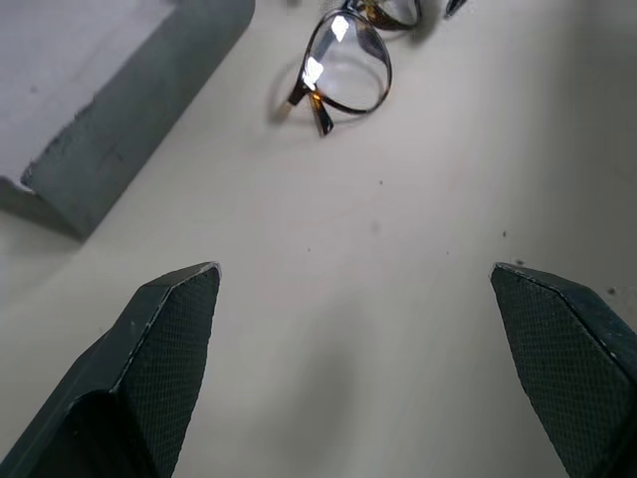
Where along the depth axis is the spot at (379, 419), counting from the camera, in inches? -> 5.2 in
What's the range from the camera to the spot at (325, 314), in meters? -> 0.149 m
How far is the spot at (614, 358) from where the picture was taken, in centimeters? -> 6.0 cm
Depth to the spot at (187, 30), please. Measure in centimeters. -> 17.8 cm
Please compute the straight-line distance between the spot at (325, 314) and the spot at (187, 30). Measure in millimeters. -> 142 mm
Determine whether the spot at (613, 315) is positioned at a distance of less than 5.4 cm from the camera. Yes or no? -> No
